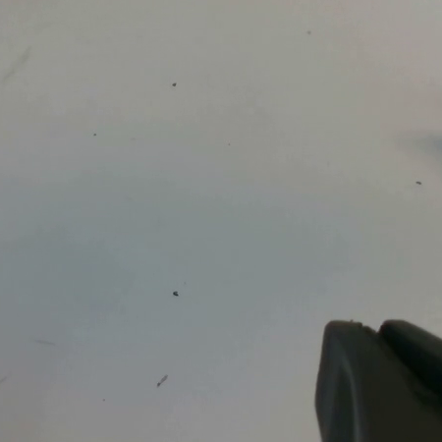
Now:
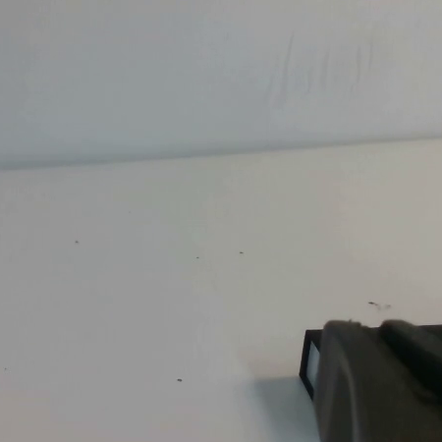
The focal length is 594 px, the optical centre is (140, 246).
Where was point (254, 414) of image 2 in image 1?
out of view
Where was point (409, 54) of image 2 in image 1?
out of view
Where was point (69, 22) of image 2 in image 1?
out of view
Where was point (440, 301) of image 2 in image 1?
out of view
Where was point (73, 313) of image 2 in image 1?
[319, 112]
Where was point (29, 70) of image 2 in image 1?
out of view
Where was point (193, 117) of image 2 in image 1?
out of view
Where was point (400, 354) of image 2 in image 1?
on the gripper
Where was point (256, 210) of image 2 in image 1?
out of view
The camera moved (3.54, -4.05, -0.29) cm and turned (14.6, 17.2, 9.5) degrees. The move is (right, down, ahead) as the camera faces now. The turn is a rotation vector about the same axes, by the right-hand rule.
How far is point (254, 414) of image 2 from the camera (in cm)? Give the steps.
Same point in image 1: out of view, so can't triangulate
Depth ≈ 34.8 cm
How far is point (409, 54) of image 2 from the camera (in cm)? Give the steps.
Same point in image 1: out of view, so can't triangulate
Depth ≈ 68.4 cm
